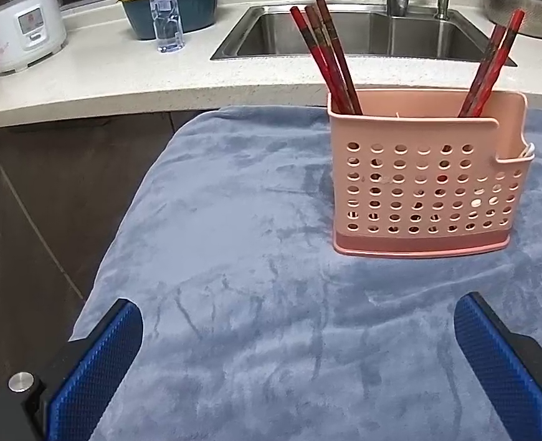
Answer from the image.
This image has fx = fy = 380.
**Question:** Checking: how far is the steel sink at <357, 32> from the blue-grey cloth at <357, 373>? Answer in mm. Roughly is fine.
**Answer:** Just about 898 millimeters.

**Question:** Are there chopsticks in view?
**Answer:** Yes, there are red and dark chopsticks in view.

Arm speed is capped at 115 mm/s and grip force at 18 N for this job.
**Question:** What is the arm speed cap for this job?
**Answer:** The arm speed is capped at 115 mm/s.

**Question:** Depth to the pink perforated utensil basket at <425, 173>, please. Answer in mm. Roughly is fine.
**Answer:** The pink perforated utensil basket at <425, 173> sits about 291 millimeters away.

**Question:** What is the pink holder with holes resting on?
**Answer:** The blue-grey cloth.

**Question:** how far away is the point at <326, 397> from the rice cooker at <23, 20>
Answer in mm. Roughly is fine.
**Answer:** Around 1023 millimeters, point to point.

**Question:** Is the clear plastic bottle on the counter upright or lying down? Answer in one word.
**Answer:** Upright

